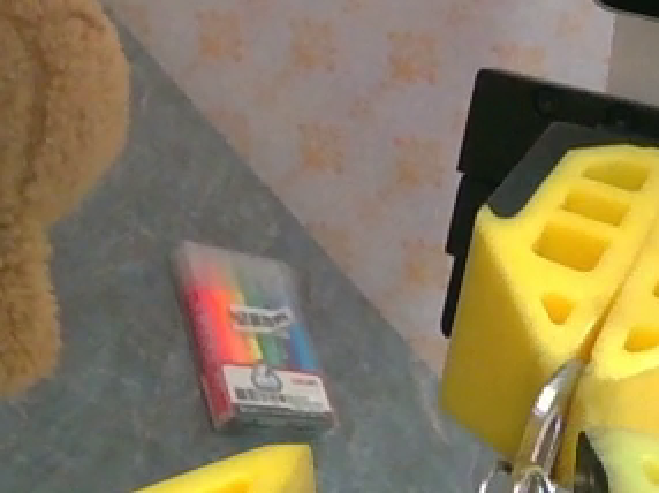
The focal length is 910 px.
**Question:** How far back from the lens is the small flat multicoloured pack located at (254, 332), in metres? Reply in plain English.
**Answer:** The camera is separated from the small flat multicoloured pack located at (254, 332) by 0.637 m.

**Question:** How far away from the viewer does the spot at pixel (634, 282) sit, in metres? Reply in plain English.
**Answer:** The estimated depth of the spot at pixel (634, 282) from the camera is 0.124 m.

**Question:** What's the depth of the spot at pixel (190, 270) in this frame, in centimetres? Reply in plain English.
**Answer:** From where the picture was taken, the spot at pixel (190, 270) is about 63.7 cm away.

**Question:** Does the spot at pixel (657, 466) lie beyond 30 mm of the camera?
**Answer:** yes

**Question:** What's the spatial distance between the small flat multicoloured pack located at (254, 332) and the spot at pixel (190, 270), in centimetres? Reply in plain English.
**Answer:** Straight-line distance, the small flat multicoloured pack located at (254, 332) to the spot at pixel (190, 270): 6.1 cm.

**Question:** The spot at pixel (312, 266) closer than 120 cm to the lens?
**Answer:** yes

